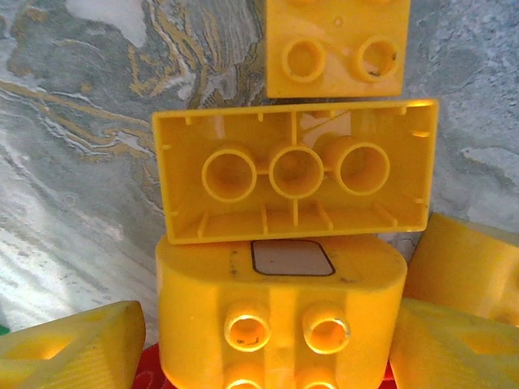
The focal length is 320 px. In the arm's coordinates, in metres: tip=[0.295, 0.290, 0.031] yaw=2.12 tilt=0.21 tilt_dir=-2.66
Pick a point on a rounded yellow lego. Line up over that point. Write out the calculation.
Rounded yellow lego: at (280, 308)
Spot straight below the gripper: (264, 314)
Offset right in the picture ≈ 0.003 m
Offset up in the picture ≈ 0.018 m
Picture right, in the arm's axes = (cos(yaw), sin(yaw)) = (cos(2.12), sin(2.12)) = (-0.522, 0.853)
Picture up, in the arm's axes = (-sin(yaw), cos(yaw)) = (-0.853, -0.522)
Move = offset right × picture right + offset up × picture up = 0.003 × (-0.522, 0.853) + 0.018 × (-0.853, -0.522) = (-0.017, -0.007) m
Target = tip + move = (0.295, 0.290) + (-0.017, -0.007) = (0.278, 0.283) m
Length of the move = √((-0.017)² + (-0.007)²) = 0.018 m
Lined up already (within 0.02 m)? 0.018 < 0.02, so yes
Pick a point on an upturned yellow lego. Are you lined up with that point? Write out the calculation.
Upturned yellow lego: at (296, 174)
Spot straight below the gripper: (264, 314)
Offset right in the picture ≈ 0.009 m
Offset up in the picture ≈ 0.042 m
Picture right, in the arm's axes = (cos(yaw), sin(yaw)) = (cos(2.12), sin(2.12)) = (-0.522, 0.853)
Picture up, in the arm's axes = (-sin(yaw), cos(yaw)) = (-0.853, -0.522)
Move = offset right × picture right + offset up × picture up = 0.009 × (-0.522, 0.853) + 0.042 × (-0.853, -0.522) = (-0.041, -0.014) m
Target = tip + move = (0.295, 0.290) + (-0.041, -0.014) = (0.254, 0.276) m
Length of the move = √((-0.041)² + (-0.014)²) = 0.043 m
Lined up (within 0.02 m)? 0.043 ≥ 0.02, so no
